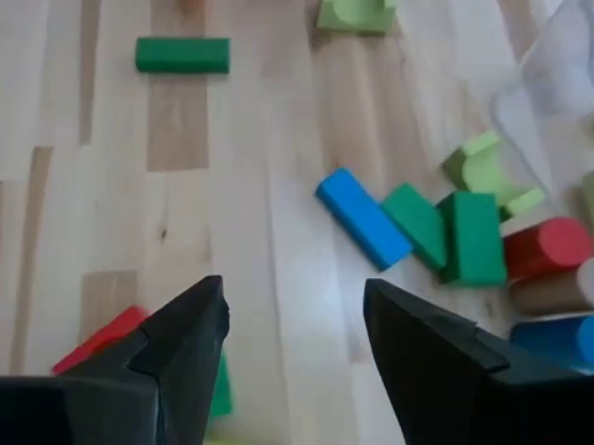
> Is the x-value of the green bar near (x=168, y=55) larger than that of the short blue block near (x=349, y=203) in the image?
no
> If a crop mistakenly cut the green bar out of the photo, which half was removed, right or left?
left
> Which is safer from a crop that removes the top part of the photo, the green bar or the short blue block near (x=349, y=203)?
the short blue block
